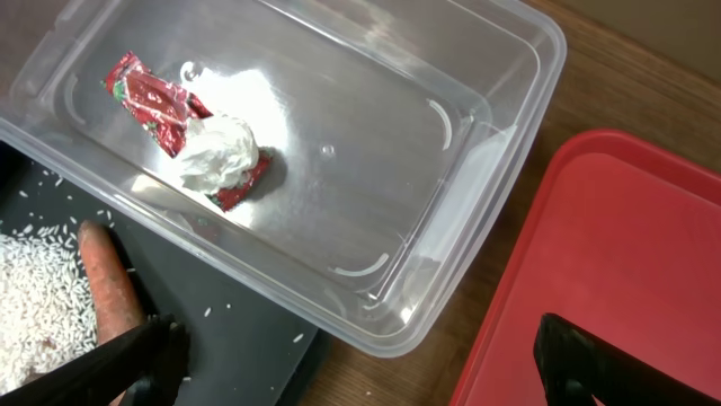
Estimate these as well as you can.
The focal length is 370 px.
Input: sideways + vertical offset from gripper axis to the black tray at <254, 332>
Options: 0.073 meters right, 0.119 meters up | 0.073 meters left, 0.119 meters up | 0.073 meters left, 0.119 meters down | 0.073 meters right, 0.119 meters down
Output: 0.073 meters left, 0.119 meters down
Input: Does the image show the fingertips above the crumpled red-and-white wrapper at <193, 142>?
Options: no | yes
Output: no
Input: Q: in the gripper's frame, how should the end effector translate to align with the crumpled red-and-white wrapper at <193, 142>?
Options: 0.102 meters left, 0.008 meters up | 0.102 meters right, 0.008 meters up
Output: 0.102 meters left, 0.008 meters up
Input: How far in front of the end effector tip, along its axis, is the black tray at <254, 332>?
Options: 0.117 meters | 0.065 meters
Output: 0.117 meters
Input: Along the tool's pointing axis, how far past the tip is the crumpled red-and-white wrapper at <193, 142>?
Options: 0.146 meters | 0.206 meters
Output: 0.146 meters
